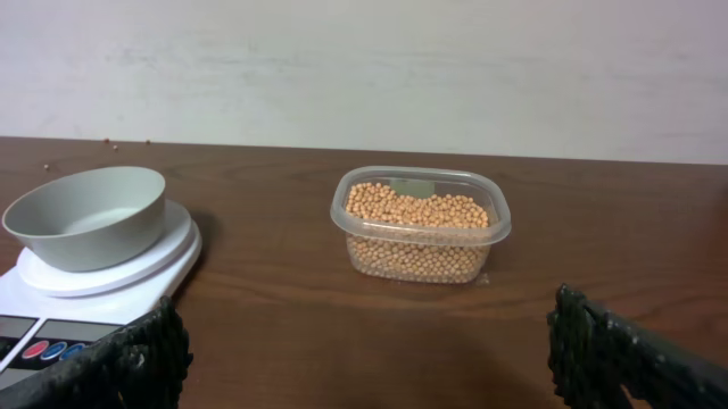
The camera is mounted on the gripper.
### Which is nearer the gripper, the scale at (64, 307) or the bowl at (105, 198)? Use a full sentence.
For the bowl at (105, 198) versus the scale at (64, 307), the item nearer the tool tip is the scale.

